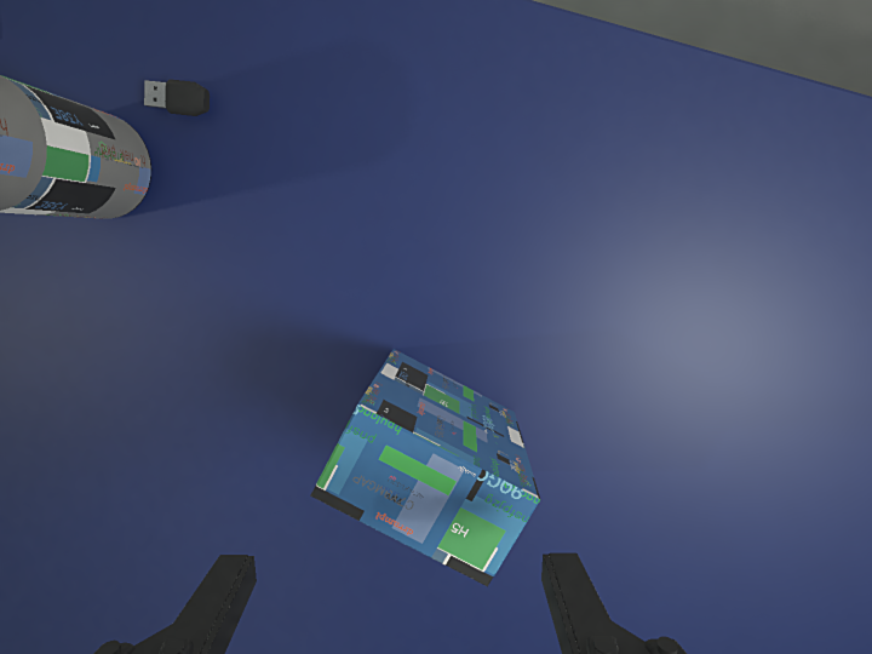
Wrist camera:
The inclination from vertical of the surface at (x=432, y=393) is 0°.
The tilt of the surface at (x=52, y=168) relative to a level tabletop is 90°.
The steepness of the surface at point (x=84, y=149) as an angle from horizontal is 90°.
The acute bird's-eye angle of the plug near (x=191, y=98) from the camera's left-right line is 7°.
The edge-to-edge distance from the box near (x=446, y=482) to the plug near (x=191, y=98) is 15.3 cm.
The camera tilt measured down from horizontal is 80°.
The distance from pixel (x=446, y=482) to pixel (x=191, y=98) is 22.2 cm.
